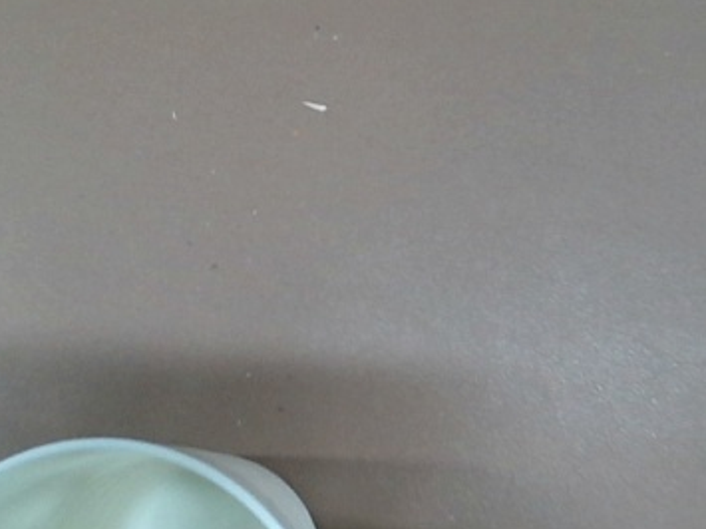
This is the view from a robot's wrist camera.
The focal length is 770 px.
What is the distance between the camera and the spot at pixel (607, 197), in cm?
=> That's 20.4 centimetres.
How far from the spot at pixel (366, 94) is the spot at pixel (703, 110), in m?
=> Best guess: 0.090 metres.
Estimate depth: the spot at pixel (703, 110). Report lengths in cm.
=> I'd estimate 20.6 centimetres.
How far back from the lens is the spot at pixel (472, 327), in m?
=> About 0.201 metres.
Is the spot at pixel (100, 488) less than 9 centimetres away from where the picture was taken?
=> No
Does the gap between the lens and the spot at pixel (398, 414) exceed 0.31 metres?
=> No
